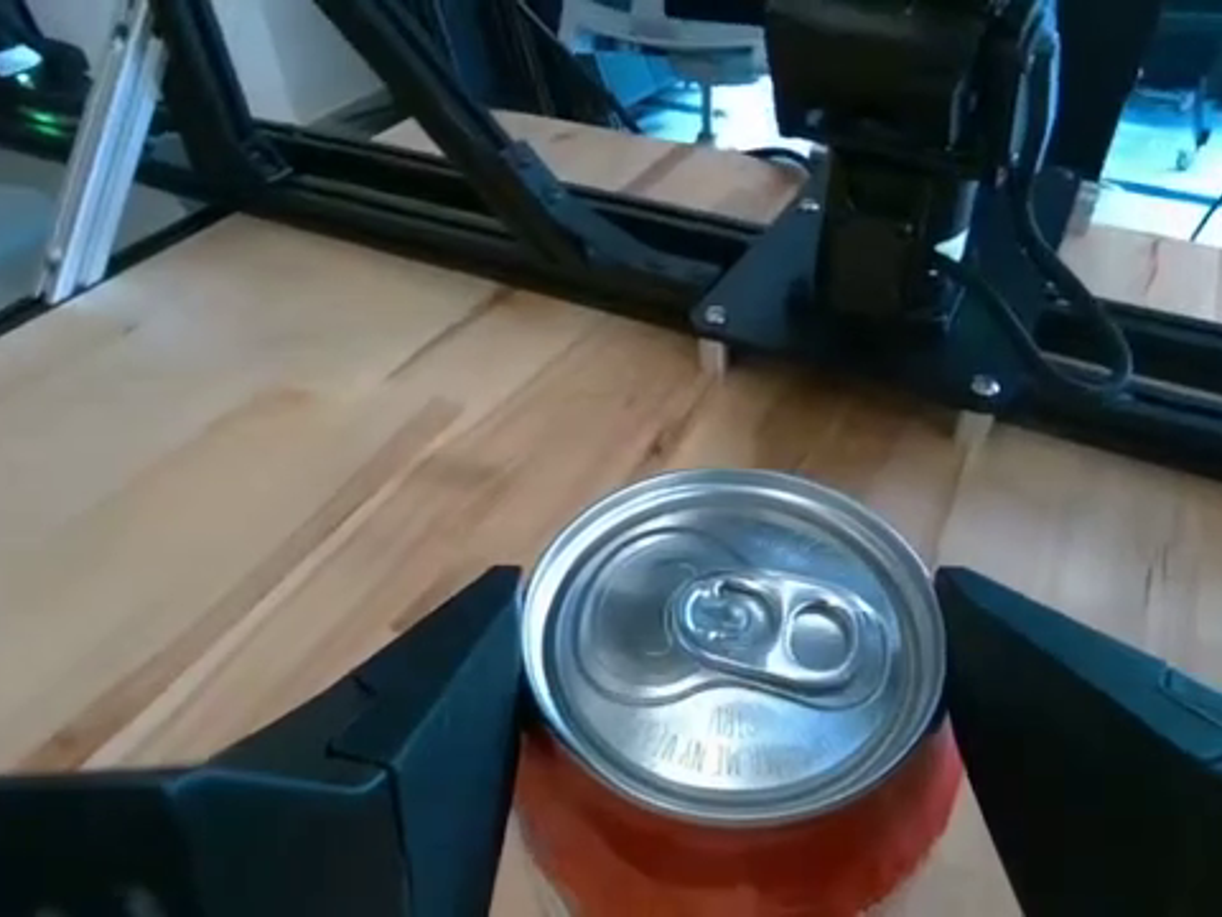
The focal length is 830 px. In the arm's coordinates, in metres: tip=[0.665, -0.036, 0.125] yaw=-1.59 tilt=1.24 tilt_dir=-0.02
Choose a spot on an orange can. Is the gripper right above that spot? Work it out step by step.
Orange can: pixel (731, 676)
Going straight down, the gripper lands at: (750, 601)
Gap right in the picture ≈ -0.004 m
Gap up in the picture ≈ -0.015 m
Picture right, in the arm's axes = (cos(yaw), sin(yaw)) = (cos(-1.59), sin(-1.59)) = (-0.019, -1.000)
Picture up, in the arm's axes = (-sin(yaw), cos(yaw)) = (1.000, -0.019)
Move = gap right × picture right + gap up × picture up = -0.004 × (-0.019, -1.000) + (-0.015) × (1.000, -0.019) = (-0.015, 0.004) m
Target = tip + move = (0.665, -0.036) + (-0.015, 0.004) = (0.650, -0.032) m
Length of the move = √((-0.015)² + 0.004²) = 0.016 m
Lined up (within 0.02 m)? 0.016 < 0.02, so yes
